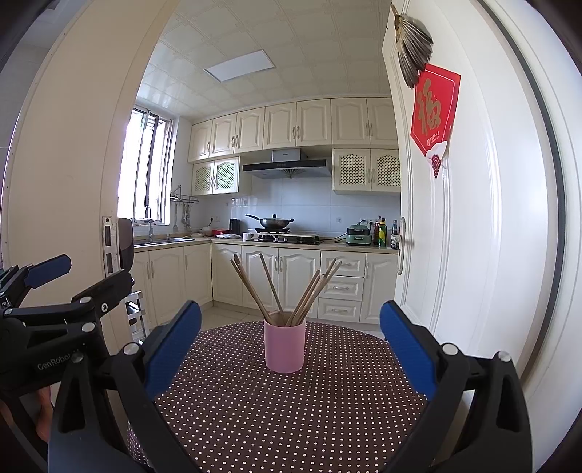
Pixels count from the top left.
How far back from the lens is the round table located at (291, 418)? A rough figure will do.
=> ~25 centimetres.
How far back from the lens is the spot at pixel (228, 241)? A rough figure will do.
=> ~197 centimetres.
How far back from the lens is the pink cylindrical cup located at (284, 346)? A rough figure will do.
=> ~35 centimetres.
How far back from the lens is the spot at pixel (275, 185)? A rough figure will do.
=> ~214 centimetres.
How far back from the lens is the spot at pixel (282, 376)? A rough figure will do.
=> ~35 centimetres.
